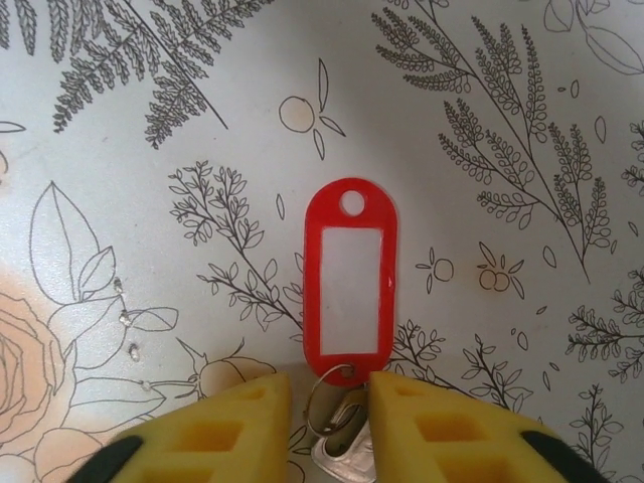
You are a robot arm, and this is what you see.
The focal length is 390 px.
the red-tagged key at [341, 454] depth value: 9.8 cm
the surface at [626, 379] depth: 11.2 cm
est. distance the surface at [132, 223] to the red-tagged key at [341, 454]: 7.5 cm
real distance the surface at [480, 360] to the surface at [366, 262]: 4.2 cm
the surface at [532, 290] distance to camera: 10.5 cm
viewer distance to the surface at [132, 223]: 8.6 cm
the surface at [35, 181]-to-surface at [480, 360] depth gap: 2.2 cm
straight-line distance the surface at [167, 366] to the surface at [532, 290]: 9.4 cm
